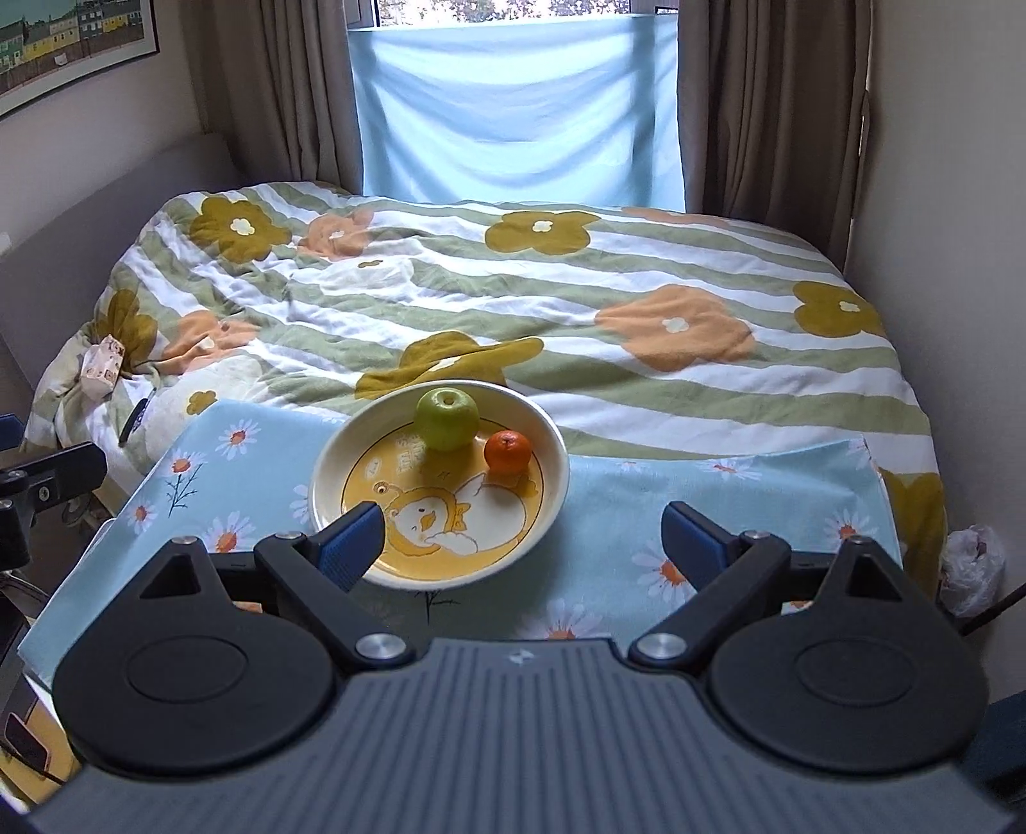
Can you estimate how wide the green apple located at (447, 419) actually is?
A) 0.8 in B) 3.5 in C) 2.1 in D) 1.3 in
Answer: C
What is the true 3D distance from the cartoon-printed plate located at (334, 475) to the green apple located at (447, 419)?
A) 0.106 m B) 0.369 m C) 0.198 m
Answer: A
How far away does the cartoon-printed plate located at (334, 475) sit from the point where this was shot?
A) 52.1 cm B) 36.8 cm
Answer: B
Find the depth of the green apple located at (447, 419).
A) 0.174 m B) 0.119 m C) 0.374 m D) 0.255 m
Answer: C
